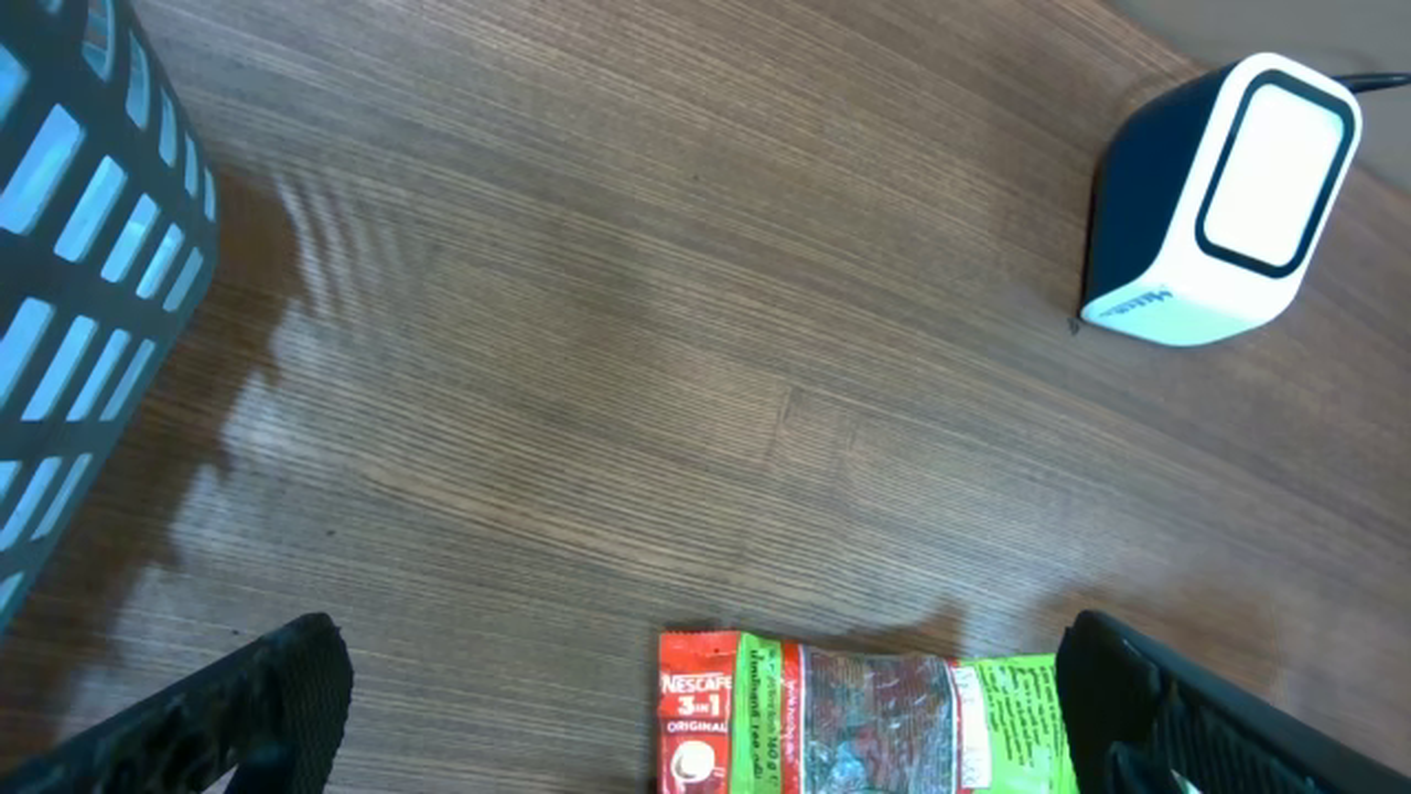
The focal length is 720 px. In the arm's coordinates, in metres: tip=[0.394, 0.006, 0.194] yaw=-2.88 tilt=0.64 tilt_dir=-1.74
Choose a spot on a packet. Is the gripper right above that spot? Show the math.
Packet: at (790, 717)
Spot straight below the gripper: (551, 537)
Gap right in the picture ≈ 0.102 m
Gap up in the picture ≈ -0.076 m
Picture right, in the arm's axes = (cos(yaw), sin(yaw)) = (cos(-2.88), sin(-2.88)) = (-0.966, -0.259)
Picture up, in the arm's axes = (-sin(yaw), cos(yaw)) = (0.259, -0.966)
Move = gap right × picture right + gap up × picture up = 0.102 × (-0.966, -0.259) + (-0.076) × (0.259, -0.966) = (-0.118, 0.047) m
New position = tip + move = (0.394, 0.006) + (-0.118, 0.047) = (0.276, 0.053) m
Length of the move = √((-0.118)² + 0.047²) = 0.127 m
Lined up (within 0.02 m)? 0.127 ≥ 0.02, so no
